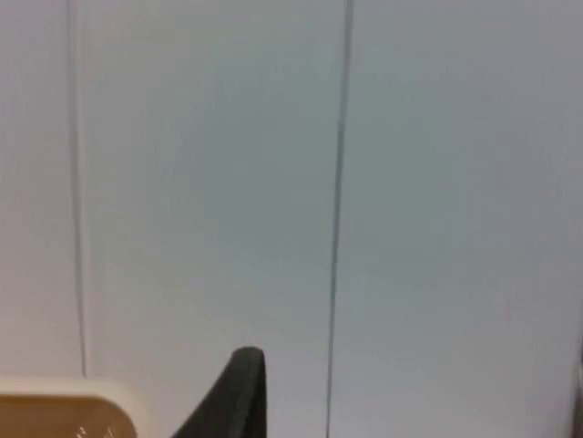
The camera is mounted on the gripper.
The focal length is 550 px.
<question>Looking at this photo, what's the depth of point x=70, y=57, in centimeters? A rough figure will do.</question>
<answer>56cm.</answer>
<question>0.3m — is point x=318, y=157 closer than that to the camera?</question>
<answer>No.</answer>
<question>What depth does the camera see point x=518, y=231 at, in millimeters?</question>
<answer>599mm.</answer>
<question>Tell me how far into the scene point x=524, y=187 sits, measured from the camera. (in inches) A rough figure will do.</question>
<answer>23in.</answer>
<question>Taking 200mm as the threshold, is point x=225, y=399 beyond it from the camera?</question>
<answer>No.</answer>
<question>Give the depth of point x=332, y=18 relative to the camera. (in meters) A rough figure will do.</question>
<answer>0.55m.</answer>
